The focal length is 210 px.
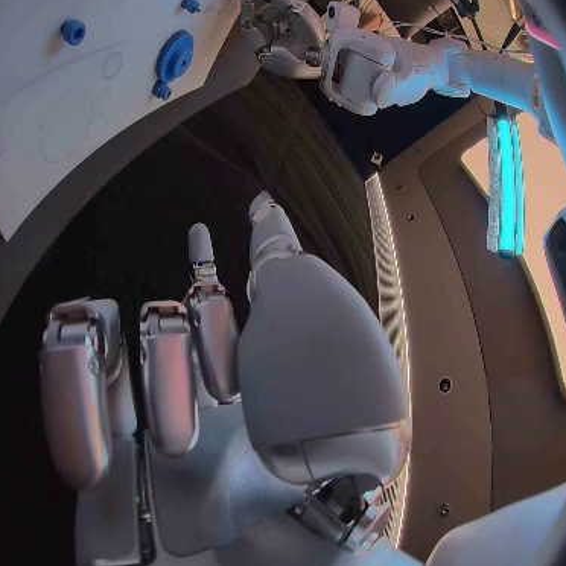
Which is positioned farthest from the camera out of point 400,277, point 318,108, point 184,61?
point 318,108

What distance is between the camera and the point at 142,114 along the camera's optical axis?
0.666 feet

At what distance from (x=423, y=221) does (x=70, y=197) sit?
2363 mm

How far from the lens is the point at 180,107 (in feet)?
1.029

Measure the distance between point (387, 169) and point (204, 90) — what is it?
3.105 metres

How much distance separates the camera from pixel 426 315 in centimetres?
135.1

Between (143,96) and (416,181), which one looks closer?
(143,96)

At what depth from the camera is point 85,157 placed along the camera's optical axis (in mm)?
142

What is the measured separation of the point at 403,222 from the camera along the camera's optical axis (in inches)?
78.45

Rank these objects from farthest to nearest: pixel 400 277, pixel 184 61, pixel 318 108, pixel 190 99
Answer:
pixel 318 108
pixel 400 277
pixel 190 99
pixel 184 61

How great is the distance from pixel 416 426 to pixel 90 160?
1.600m

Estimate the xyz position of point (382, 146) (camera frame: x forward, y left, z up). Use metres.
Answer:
(2.650, -1.526, 1.586)

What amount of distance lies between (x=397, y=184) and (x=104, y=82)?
294.2cm

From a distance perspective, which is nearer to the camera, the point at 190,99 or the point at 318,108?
the point at 190,99

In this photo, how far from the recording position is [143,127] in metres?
0.241

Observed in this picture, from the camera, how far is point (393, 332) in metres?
1.485

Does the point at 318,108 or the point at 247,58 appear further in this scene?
the point at 318,108

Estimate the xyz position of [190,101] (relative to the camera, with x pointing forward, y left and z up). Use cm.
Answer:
(33.8, 18.2, 31.1)

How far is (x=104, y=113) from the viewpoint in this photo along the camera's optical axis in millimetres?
132

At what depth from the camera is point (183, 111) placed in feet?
1.115

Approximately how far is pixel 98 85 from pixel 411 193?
2685mm

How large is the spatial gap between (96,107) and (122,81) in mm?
36

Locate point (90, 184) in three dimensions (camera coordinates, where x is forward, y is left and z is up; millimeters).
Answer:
(188, 260, 112)
